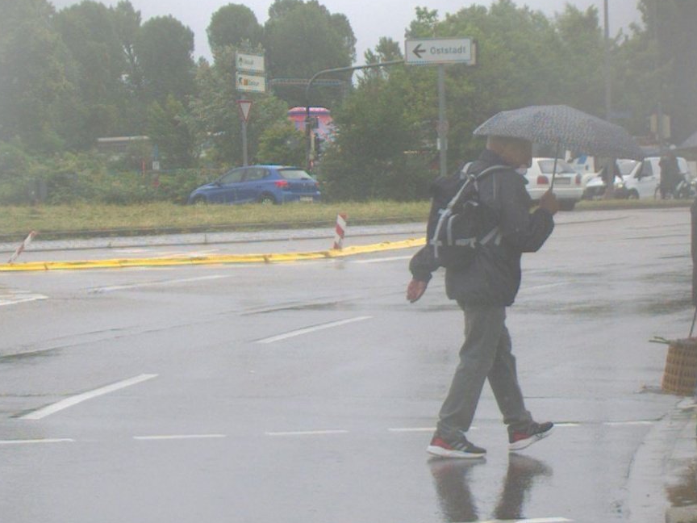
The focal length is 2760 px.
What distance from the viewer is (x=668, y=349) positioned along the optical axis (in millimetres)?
14761

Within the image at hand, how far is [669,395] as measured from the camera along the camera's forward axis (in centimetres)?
1476

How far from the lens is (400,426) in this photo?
5116 cm

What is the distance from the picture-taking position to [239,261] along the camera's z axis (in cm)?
3416

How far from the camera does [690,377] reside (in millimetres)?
14923

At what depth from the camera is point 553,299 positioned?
45.5 ft

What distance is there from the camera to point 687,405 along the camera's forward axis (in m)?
14.9

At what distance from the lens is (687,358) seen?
49.0 ft
